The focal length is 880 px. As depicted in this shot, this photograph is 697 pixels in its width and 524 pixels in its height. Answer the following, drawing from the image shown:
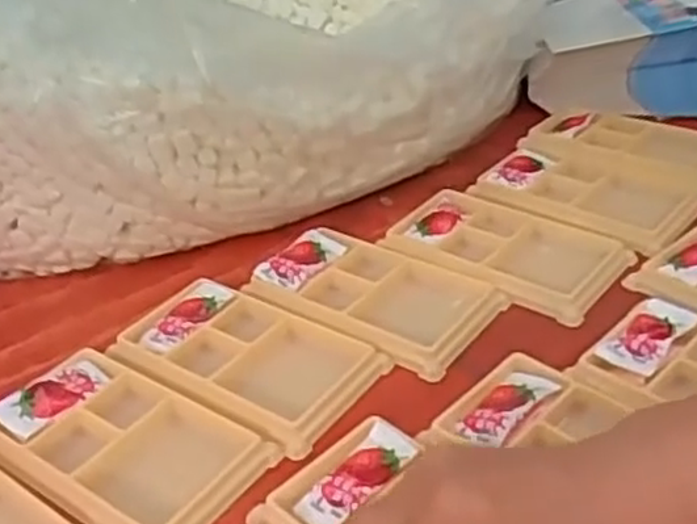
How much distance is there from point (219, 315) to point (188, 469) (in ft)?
0.329

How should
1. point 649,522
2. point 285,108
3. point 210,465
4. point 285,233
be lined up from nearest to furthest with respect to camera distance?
point 649,522 → point 210,465 → point 285,108 → point 285,233

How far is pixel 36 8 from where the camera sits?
1.637 feet

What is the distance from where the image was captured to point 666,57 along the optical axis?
650 millimetres

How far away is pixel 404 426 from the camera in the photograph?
420mm

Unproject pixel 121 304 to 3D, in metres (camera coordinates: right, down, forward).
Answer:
(-0.135, 0.025, 0.519)

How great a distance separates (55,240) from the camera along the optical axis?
52.6 cm

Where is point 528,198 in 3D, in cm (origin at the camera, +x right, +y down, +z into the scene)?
(11.7, -4.1, 57.1)

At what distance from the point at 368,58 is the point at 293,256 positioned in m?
0.127

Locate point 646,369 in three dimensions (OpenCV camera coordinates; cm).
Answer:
(14.3, 5.2, 42.9)

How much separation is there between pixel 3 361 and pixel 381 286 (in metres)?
0.215

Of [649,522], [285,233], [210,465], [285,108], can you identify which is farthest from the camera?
[285,233]

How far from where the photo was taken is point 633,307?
1.548 feet

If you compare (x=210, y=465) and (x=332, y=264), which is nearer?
(x=210, y=465)

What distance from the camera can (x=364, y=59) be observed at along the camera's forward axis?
516mm

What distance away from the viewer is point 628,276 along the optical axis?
0.500m

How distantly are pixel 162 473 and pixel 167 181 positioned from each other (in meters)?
0.181

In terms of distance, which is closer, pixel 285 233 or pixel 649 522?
pixel 649 522

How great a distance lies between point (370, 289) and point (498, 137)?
0.667 ft

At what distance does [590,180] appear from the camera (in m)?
0.583

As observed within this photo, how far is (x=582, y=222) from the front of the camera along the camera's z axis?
1.787 feet

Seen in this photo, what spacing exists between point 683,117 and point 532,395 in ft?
1.106

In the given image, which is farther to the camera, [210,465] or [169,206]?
[169,206]
